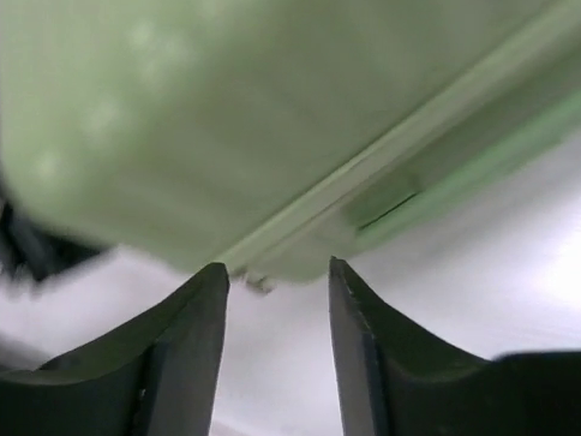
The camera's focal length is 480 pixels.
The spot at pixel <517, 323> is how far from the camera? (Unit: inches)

11.5in.

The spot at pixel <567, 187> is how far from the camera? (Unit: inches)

11.8in.

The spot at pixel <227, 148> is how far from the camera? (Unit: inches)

7.0in.

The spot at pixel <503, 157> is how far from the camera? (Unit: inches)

9.9in.

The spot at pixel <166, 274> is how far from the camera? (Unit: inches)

17.9in.

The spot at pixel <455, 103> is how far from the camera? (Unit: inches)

7.9in.

